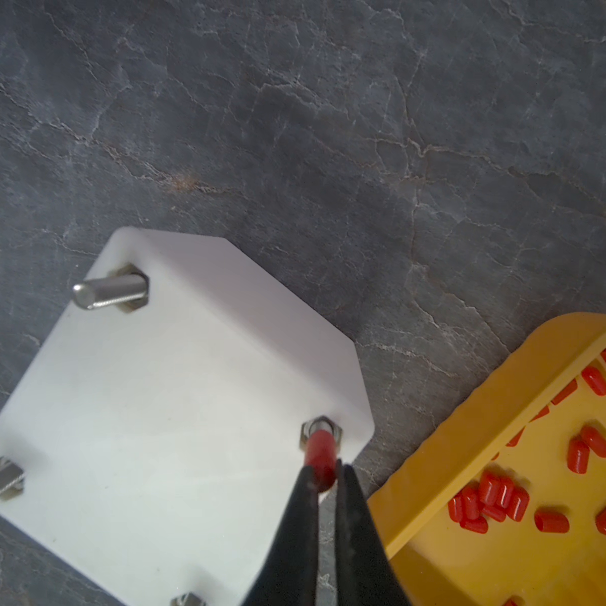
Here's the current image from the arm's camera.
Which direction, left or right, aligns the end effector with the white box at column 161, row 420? left
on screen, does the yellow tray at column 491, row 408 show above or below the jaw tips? above
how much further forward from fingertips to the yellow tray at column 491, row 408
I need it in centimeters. approximately 8.1 centimeters
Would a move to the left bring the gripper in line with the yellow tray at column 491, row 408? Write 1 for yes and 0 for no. 0
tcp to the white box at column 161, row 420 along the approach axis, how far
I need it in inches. approximately 0.9 inches
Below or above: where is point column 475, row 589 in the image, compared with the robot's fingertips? below
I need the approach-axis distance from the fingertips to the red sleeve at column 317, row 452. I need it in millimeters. approximately 8 millimeters
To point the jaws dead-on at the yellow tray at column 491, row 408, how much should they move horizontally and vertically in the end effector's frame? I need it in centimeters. right 9.2 centimeters / down 4.9 centimeters
